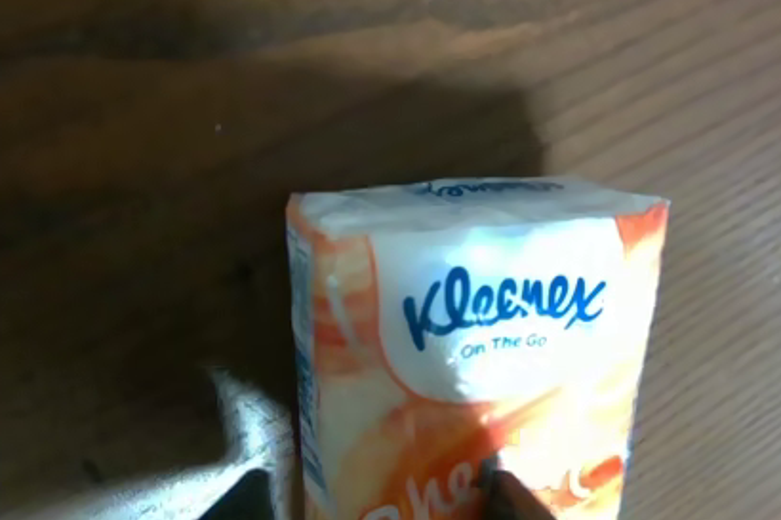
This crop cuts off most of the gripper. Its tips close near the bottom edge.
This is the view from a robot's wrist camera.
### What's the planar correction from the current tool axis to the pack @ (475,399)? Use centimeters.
The offset is 1.4 centimetres to the right and 2.3 centimetres up.

